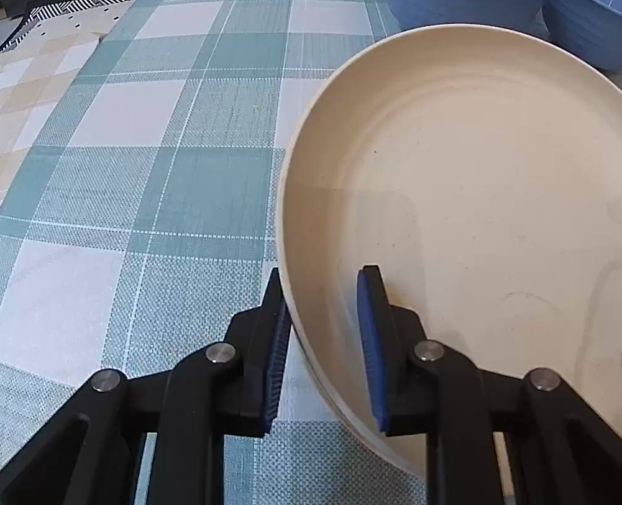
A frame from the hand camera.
Where along the depth axis is the surface at (550,123), counting from the camera?
[A] 151 mm
[B] 74 mm
-> [A] 151 mm
How far apart, point to point, are the surface at (243,276) and the surface at (30,22)?
[A] 2034 mm
[B] 3962 mm
[C] 1044 mm
[D] 536 mm
-> [A] 2034 mm
Please tell me the depth of the surface at (243,276) as seen from the camera.
[A] 393 mm
[B] 185 mm
-> [B] 185 mm
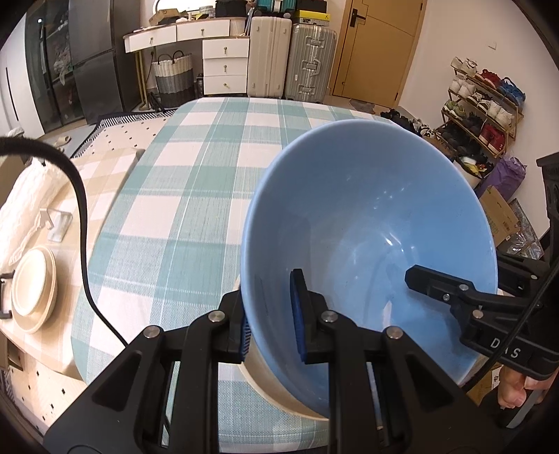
Where along the depth axis is the surface at (427,282), counting from the camera?
[A] 280 mm
[B] 584 mm
[C] 64 mm
[D] 134 mm
-> [D] 134 mm
How far apart, point to point, are the surface at (390,61) and the surface at (347,291)?
[A] 16328 mm
[B] 4937 mm
[C] 8979 mm
[D] 2715 mm
-> [D] 2715 mm
Please tell me the depth of the surface at (390,61) as seen from the camera.
[A] 547 mm
[B] 1687 mm
[C] 2961 mm
[D] 961 mm
-> [B] 1687 mm
